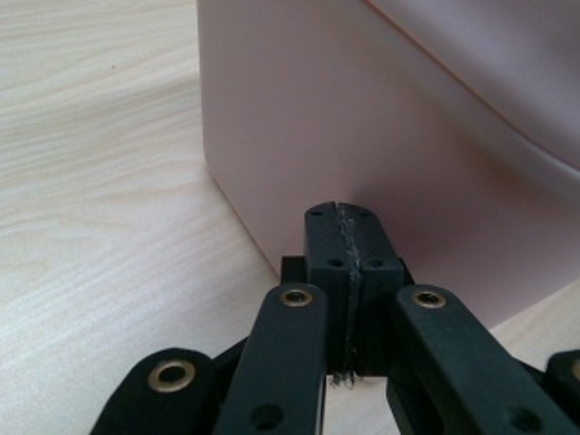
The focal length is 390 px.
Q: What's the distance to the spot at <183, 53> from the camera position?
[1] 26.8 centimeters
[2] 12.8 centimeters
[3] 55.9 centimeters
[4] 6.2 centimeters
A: [1]
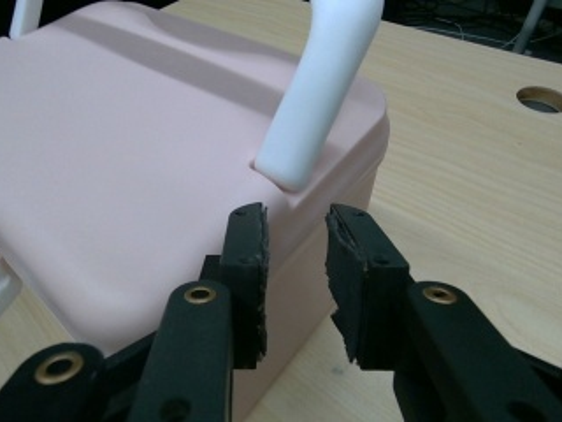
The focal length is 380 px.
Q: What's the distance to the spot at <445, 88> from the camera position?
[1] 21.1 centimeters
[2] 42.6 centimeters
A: [2]
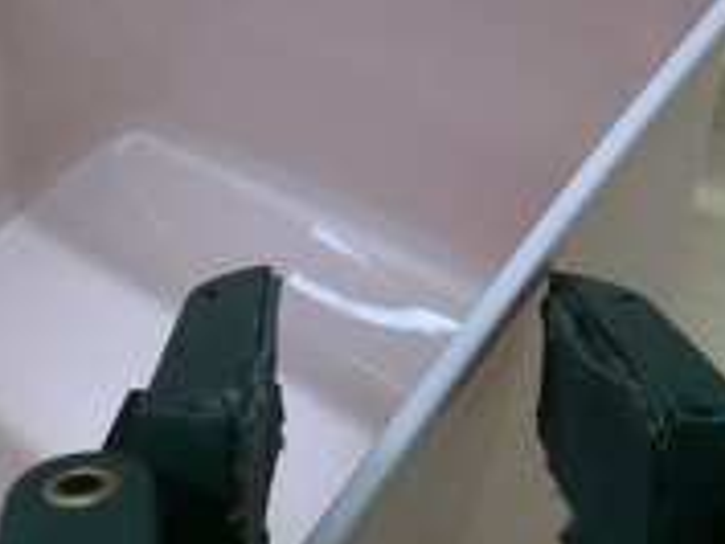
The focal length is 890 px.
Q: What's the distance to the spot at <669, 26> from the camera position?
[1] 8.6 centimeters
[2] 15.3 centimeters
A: [2]
